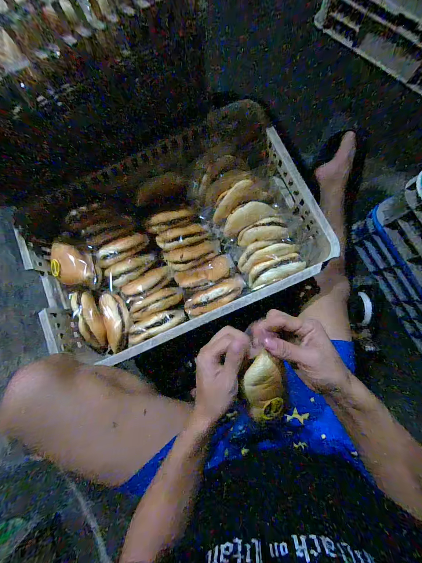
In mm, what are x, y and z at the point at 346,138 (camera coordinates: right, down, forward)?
(397, -418, 668)

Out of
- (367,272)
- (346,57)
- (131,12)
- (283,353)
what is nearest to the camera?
(283,353)

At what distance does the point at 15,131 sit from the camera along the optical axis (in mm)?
425

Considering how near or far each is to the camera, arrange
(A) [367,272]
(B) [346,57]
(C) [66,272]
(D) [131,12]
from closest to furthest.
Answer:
(D) [131,12]
(C) [66,272]
(A) [367,272]
(B) [346,57]

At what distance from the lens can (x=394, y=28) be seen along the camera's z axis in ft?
2.466

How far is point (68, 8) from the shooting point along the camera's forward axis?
12.65 inches

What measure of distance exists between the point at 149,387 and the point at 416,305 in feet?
2.245

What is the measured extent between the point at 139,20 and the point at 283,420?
0.721m

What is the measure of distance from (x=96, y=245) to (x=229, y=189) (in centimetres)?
34.8

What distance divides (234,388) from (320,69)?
4.231ft

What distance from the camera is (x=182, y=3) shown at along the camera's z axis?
0.371 m

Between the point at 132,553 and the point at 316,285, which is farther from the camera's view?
the point at 316,285

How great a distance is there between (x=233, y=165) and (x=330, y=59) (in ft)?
2.732

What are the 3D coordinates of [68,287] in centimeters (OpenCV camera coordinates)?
(-32.8, 1.4, 52.5)

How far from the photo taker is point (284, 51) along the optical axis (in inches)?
36.91

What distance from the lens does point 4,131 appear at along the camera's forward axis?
42.1 centimetres

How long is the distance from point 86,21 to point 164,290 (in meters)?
0.460

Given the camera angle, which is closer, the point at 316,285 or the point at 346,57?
the point at 316,285

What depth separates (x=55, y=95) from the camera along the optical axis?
0.406 meters

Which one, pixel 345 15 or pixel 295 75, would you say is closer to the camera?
pixel 345 15

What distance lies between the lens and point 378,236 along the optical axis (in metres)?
0.609

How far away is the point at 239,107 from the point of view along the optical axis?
49.2 centimetres

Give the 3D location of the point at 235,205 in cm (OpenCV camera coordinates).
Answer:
(6.1, -18.6, 56.0)
